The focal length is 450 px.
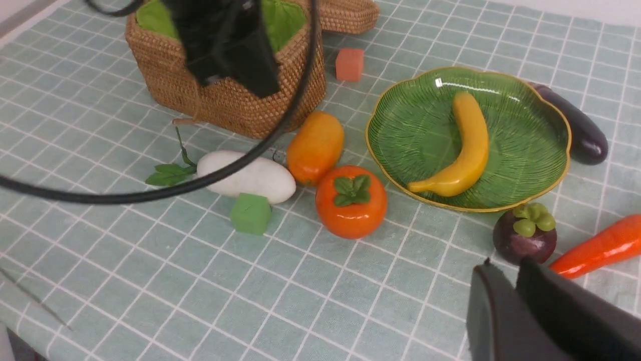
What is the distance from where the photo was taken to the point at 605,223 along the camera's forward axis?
529mm

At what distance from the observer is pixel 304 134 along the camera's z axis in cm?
57.5

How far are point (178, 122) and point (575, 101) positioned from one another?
57.5cm

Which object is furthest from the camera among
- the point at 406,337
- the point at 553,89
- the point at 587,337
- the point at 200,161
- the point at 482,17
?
the point at 482,17

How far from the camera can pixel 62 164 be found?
646mm

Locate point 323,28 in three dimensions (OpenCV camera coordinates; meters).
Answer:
(-0.011, -0.243, 0.691)

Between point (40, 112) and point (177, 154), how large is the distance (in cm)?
26.5

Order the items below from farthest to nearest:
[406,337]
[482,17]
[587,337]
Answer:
[482,17], [406,337], [587,337]

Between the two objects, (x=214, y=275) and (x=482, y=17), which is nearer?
(x=214, y=275)

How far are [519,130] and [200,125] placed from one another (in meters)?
0.452

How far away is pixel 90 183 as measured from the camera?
62.0 centimetres

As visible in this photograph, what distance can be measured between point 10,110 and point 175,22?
596mm

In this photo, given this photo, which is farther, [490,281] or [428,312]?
[428,312]

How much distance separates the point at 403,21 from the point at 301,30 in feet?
0.946

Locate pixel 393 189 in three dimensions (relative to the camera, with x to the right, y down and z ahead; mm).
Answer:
(81, 2, 576)

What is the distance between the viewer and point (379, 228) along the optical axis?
0.545 metres

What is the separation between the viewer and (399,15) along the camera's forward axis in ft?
2.690

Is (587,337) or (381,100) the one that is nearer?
(587,337)

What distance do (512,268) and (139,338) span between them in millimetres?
406

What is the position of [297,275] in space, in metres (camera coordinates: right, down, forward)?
(-0.037, 0.098, 0.513)

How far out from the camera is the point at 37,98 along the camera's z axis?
0.742 m

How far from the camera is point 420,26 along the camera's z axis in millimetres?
796

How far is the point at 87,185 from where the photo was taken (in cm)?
61.8
